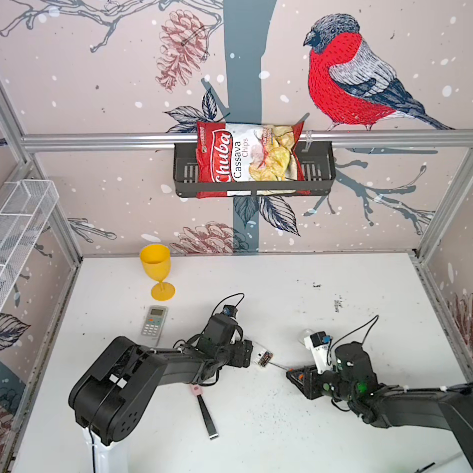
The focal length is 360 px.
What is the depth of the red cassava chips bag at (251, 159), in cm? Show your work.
Real size ≈ 16.3 cm
Endpoints: (249, 124), (253, 194)
Size in pixels = √((253 − 249)² + (194 − 124)²) = 70 px
Distance = focal length × real size / size in pixels = 360 × 16.3 / 70 = 83.8 cm
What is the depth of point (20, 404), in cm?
95.4
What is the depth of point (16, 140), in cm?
92.6
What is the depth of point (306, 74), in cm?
86.5
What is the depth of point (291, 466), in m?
0.817
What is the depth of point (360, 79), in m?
0.872
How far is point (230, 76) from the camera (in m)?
0.863
